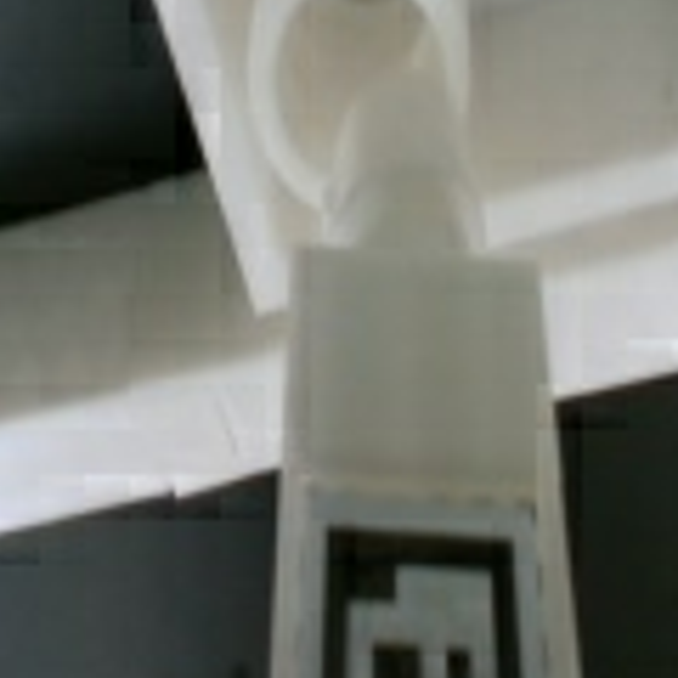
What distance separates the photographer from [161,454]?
175 millimetres

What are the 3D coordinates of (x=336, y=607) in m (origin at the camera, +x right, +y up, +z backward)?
(0.000, -0.013, -0.077)

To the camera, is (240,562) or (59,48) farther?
(240,562)

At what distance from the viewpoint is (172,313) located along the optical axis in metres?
0.17

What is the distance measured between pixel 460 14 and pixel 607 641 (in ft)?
0.60

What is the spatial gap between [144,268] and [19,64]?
0.03 metres

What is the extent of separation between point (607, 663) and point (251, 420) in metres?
0.15

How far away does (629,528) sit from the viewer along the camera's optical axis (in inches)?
9.45

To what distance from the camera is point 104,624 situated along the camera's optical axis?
0.889 ft

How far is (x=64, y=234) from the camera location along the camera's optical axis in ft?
0.61

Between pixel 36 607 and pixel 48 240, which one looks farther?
pixel 36 607

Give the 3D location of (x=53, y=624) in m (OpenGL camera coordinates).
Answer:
(-0.085, -0.048, -0.272)

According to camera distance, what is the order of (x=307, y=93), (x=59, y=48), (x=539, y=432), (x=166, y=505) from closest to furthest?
1. (x=539, y=432)
2. (x=307, y=93)
3. (x=59, y=48)
4. (x=166, y=505)

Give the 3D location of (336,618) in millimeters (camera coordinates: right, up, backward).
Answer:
(0, -13, -77)

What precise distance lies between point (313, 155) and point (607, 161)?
4.8cm

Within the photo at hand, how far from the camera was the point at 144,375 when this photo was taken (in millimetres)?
168

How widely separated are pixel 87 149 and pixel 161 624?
114mm

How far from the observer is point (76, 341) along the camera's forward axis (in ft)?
0.57

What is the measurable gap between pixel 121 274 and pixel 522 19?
8.2 centimetres

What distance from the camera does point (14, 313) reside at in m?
0.18

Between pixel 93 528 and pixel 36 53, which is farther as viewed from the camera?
pixel 93 528

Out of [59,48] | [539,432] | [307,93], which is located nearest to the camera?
[539,432]

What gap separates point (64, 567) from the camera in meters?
0.26
